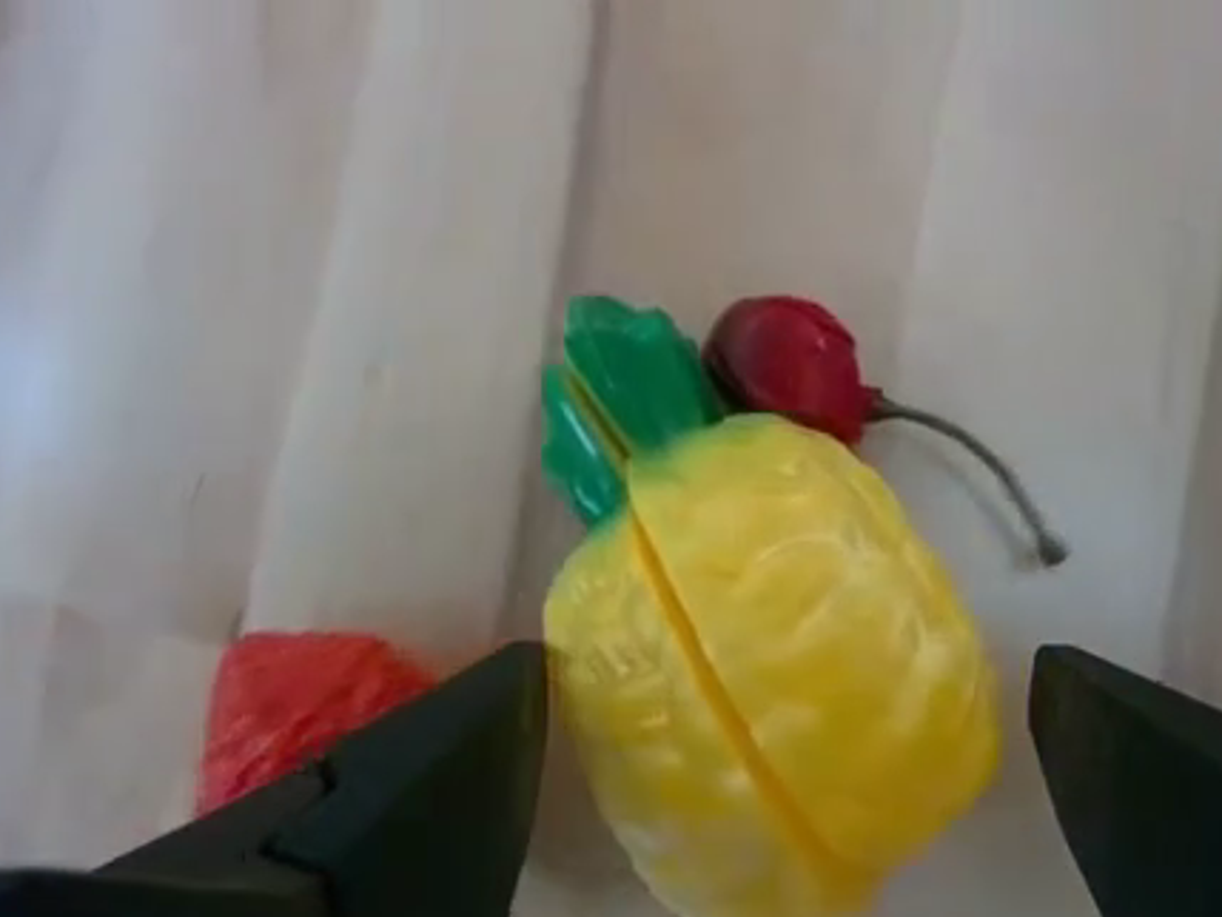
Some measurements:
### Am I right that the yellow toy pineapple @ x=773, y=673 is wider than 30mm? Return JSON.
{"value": true}

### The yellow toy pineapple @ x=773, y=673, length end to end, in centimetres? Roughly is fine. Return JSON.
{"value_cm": 7}

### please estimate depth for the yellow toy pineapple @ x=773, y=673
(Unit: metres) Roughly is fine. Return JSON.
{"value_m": 0.09}

